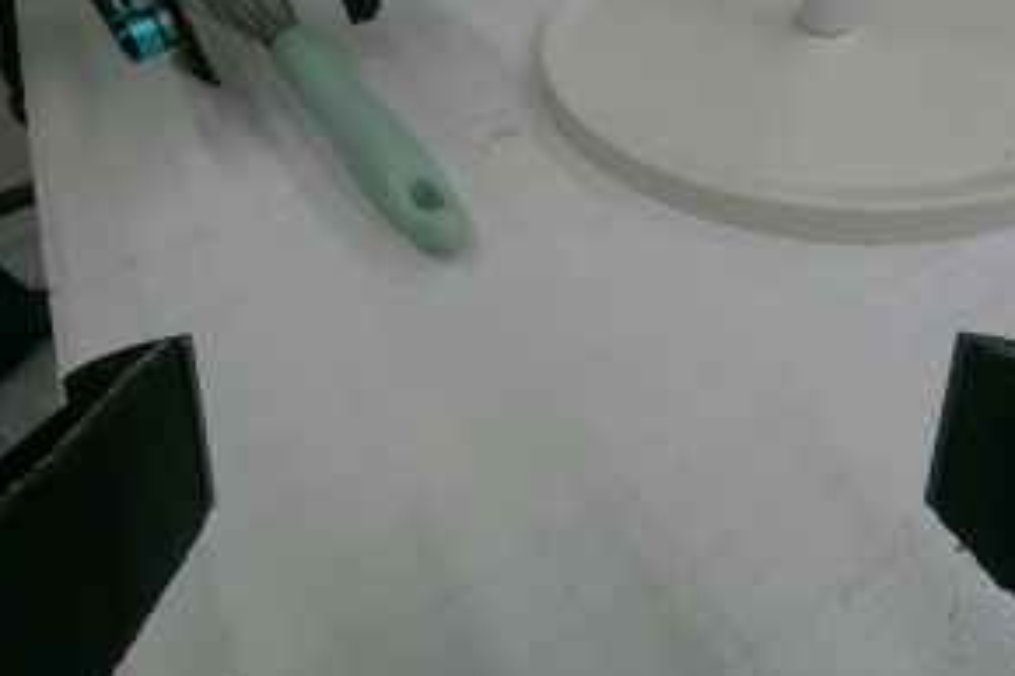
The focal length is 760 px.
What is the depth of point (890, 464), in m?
0.170
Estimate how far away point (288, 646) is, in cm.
16.1
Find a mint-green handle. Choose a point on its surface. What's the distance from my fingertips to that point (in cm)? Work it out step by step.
Where the fingertips would meet: pixel (545, 376), depth ≈ 11.2 cm
Mint-green handle: pixel (390, 166), depth ≈ 23.4 cm
Ahead = object depth − fingertip depth = 23.4 − 11.2 = 12.2 cm
Right of the fingertips ≈ -3.8 cm
Down from the fingertips ≈ -5.7 cm
Straight-line distance = √(ahead² + right² + down²) = √(12.2² + (-3.8)² + (-5.7)²) = 14.0 cm
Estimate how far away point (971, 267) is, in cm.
20.5
